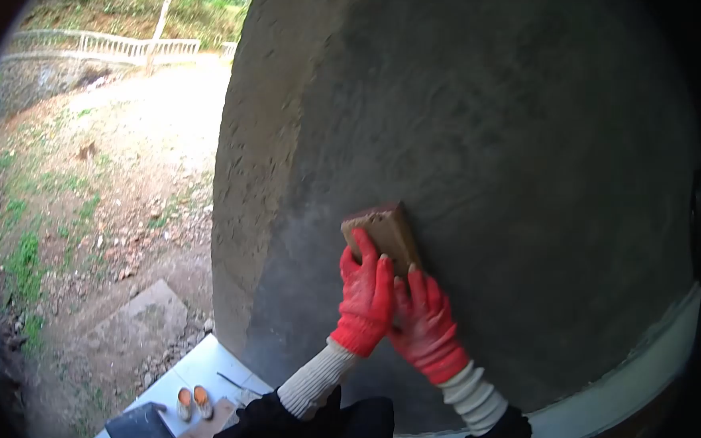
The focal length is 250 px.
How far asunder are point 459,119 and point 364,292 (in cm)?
25.3

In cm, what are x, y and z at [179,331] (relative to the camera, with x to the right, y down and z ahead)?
(-123.7, 82.5, 132.1)

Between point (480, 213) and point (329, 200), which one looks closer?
point (480, 213)

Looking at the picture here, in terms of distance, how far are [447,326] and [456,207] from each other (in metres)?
0.173

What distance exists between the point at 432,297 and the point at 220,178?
507 mm

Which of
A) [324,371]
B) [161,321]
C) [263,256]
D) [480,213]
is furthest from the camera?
[161,321]

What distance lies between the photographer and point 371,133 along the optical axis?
12.72 inches

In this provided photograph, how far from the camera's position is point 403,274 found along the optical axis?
34.3 centimetres

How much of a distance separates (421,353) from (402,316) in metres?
0.064

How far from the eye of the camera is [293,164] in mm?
408

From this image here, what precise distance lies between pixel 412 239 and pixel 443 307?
4.42 inches

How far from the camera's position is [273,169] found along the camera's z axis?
432mm

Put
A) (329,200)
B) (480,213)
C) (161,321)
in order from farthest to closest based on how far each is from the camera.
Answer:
(161,321)
(329,200)
(480,213)

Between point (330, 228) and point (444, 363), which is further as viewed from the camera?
point (330, 228)

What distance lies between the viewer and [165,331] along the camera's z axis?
1.259m

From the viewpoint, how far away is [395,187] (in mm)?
345

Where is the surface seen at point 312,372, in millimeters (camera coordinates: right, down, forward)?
(-49, 206, 278)

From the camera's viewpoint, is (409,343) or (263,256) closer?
(409,343)

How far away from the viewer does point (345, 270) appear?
35.6 centimetres

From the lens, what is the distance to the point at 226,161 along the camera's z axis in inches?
18.80

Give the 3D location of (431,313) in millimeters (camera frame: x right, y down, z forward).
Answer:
(116, 134, 316)

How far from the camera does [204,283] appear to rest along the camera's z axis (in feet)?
5.888

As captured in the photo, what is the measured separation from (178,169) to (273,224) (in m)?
3.101
